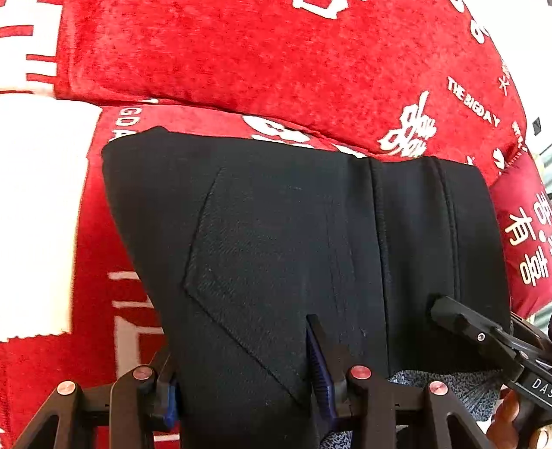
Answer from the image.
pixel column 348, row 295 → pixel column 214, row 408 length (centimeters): 9.7
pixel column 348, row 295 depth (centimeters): 14.6
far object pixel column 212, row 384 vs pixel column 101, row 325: pixel column 101, row 325
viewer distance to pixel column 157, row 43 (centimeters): 28.3
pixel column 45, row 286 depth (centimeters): 15.5
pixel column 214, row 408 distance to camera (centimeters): 7.7
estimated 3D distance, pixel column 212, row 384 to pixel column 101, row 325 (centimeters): 14.0
